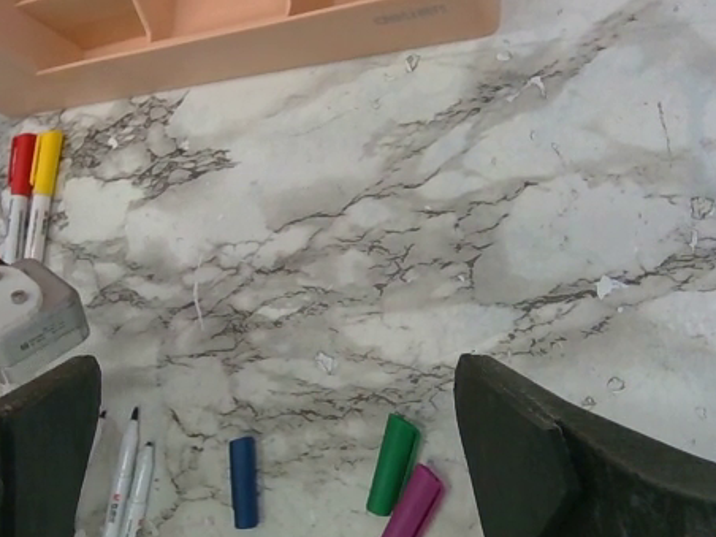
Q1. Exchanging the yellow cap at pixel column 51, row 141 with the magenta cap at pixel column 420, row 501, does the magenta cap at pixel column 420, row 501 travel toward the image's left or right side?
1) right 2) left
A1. 2

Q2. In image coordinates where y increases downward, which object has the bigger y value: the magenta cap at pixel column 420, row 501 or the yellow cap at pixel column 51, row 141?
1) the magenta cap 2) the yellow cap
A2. 1

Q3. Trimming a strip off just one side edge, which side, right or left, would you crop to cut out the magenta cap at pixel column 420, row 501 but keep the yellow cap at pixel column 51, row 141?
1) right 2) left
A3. 1

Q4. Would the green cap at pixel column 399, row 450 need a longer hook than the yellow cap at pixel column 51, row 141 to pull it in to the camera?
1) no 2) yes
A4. 1

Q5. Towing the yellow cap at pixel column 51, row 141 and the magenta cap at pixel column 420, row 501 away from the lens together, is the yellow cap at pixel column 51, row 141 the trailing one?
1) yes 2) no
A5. 2

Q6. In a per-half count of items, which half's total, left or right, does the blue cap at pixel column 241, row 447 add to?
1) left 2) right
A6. 1

